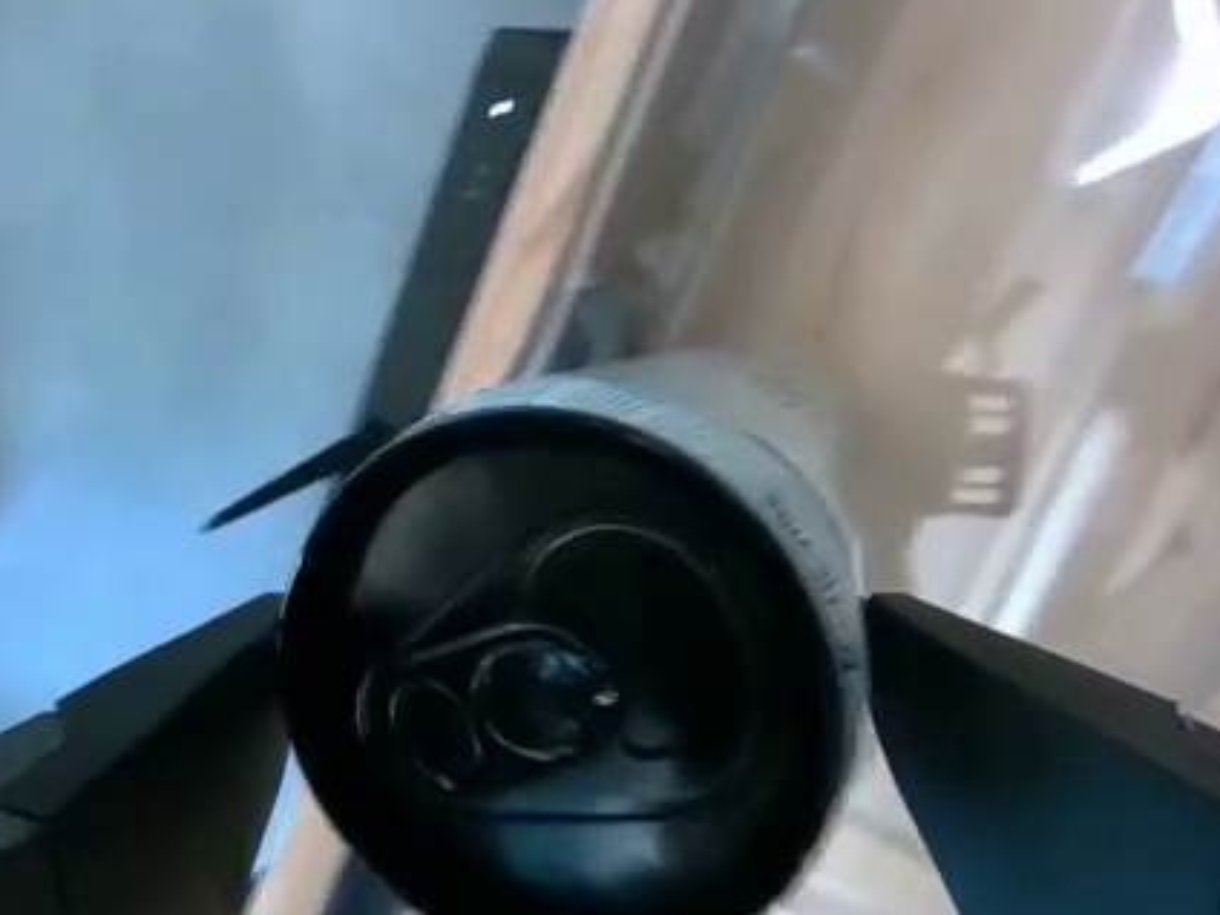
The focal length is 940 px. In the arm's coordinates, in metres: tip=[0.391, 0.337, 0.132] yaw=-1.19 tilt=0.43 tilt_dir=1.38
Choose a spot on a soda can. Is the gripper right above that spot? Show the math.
Soda can: at (562, 706)
Where the gripper would land: (596, 640)
Error right in the picture: about 0.004 m
Error up in the picture: about 0.001 m
Picture right, in the arm's axes = (cos(yaw), sin(yaw)) = (cos(-1.19), sin(-1.19)) = (0.372, -0.928)
Picture up, in the arm's axes = (-sin(yaw), cos(yaw)) = (0.928, 0.372)
Move = error right * picture right + error up * picture up = 0.004 * (0.372, -0.928) + 0.001 * (0.928, 0.372) = (0.002, -0.003) m
New position = tip + move = (0.391, 0.337) + (0.002, -0.003) = (0.393, 0.334) m
Distance to move = sqrt(0.002^2 + (-0.003)^2) = 0.004 m
Lined up (within 0.02 m)? 0.004 < 0.02, so yes
